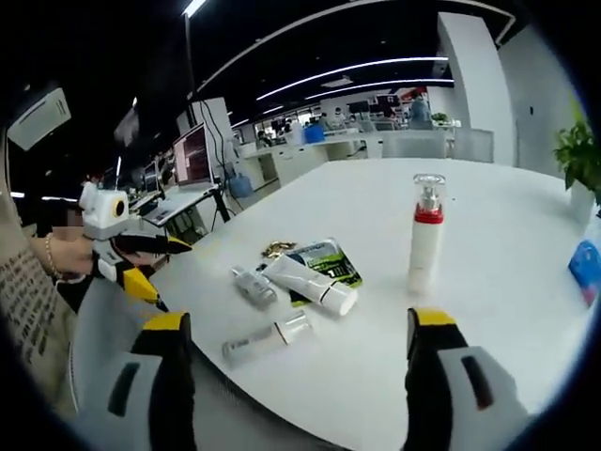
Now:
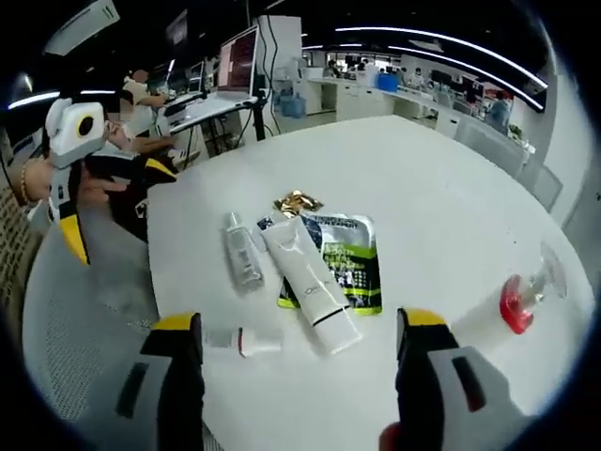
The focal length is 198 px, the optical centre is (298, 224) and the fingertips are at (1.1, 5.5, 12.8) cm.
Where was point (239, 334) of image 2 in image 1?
[276, 326]
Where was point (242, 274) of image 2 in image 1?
[259, 295]
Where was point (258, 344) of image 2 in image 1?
[291, 327]
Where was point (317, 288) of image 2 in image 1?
[312, 284]
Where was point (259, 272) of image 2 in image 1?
[271, 289]
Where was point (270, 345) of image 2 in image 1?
[300, 325]
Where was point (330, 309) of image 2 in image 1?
[325, 288]
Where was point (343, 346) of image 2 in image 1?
[346, 307]
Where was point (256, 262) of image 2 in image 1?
[267, 285]
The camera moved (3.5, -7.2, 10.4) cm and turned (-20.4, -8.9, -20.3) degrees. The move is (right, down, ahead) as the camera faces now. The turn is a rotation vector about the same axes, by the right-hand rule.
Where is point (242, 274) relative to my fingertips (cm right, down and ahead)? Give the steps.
In image 1: (259, 295)
Lens distortion: small
Without the rotation = (259, 295) rotated by (20.4, 8.9, 20.3) degrees = (282, 211)
Disparity in y = 211 - 274 = -63 px
Pixels from centre = 211 - 224 = -13 px
Depth = (focal length * move down - pixels from centre * move ahead) / disparity = (198 * (-7.2) - (-13) * 10.4) / (-63) = (-1425.6 - (-135.2)) / (-63) = -1290.4 / (-63) = 20.5 cm
Right of the camera: about -6.1 cm
Down from the camera: about 5.5 cm
Offset = (right, down, depth) - fingertips = (-6.1, 5.5, 20.5) - (1.1, 5.5, 12.8) = (-7.2, 0.0, 7.7) cm
Between the fingers? no
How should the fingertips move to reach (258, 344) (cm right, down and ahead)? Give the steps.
In image 1: (291, 327)
Lens distortion: too large to triangulate
Depth: about 15.4 cm
Right of the camera: about -3.6 cm
Down from the camera: about 10.9 cm
Offset = (right, down, depth) - fingertips = (-3.6, 10.9, 15.4) - (1.1, 5.5, 12.8) = (-4.7, 5.4, 2.6) cm
Between the fingers? no
